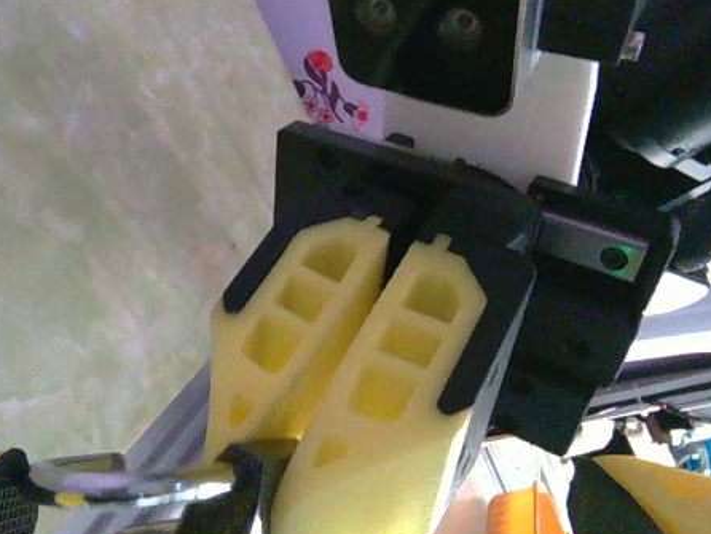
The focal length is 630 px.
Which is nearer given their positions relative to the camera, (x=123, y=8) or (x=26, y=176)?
(x=26, y=176)

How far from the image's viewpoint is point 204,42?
1.685 ft

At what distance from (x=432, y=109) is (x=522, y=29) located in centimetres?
4.4

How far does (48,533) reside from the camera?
247 mm

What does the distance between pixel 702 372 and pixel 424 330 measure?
0.70m

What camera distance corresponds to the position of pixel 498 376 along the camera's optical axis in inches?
5.16

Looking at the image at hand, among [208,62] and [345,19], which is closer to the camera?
[345,19]

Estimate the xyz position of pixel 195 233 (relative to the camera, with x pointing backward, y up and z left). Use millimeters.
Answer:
(-412, 22, 108)

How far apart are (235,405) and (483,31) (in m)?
0.09

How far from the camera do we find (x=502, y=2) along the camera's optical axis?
11.4 cm

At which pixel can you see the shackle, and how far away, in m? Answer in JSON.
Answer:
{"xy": [129, 482], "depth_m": 0.080}

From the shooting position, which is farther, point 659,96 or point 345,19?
point 659,96

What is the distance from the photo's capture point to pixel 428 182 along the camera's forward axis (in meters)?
0.15

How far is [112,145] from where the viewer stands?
1.178ft

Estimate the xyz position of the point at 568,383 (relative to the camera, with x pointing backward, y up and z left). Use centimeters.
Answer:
(-16.3, -2.9, -5.3)

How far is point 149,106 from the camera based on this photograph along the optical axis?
40.7 centimetres

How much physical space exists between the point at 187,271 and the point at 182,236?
0.03 metres

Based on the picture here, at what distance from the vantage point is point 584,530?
0.10 metres
